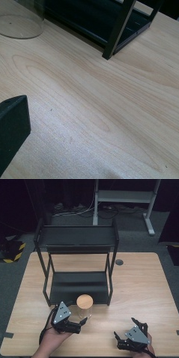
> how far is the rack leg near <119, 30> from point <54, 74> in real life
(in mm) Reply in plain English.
About 94 millimetres.
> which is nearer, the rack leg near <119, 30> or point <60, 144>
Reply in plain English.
That would be point <60, 144>.
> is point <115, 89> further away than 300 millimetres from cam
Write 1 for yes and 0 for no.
0
